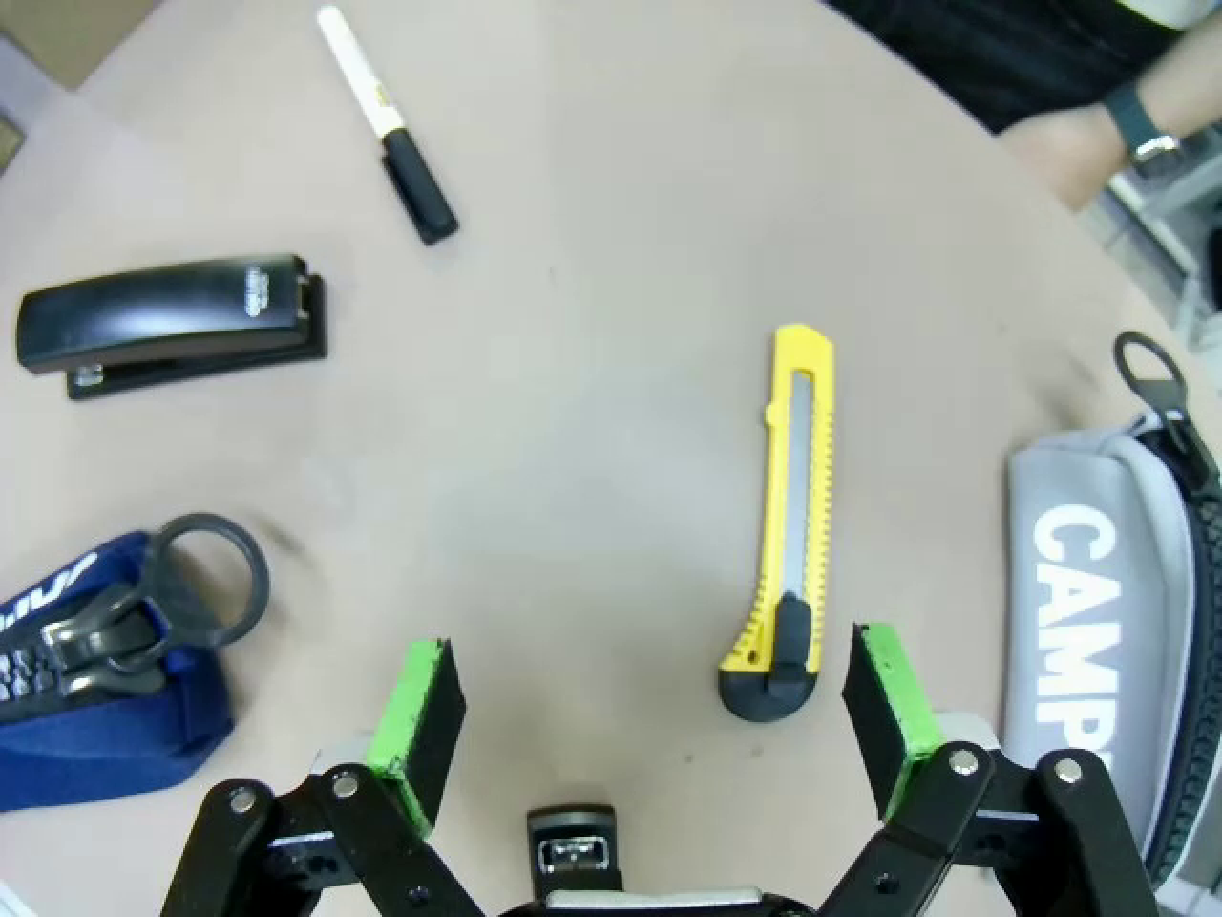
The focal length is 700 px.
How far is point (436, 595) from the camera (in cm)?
23.8
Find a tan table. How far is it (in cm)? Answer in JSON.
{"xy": [575, 383], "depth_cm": 25.2}
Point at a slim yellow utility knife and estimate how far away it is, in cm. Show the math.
Location: (793, 505)
Edge pixels: (760, 723), (823, 336)
Apparent size = sqrt((823 - 760)^2 + (723 - 336)^2) = 392 px
Real size: about 14.7 cm
Distance from the camera = focal length * real size / apparent size = 700 * 14.7 / 392 = 26.2 cm
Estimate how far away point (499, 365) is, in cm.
24.9
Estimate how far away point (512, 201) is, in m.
0.256
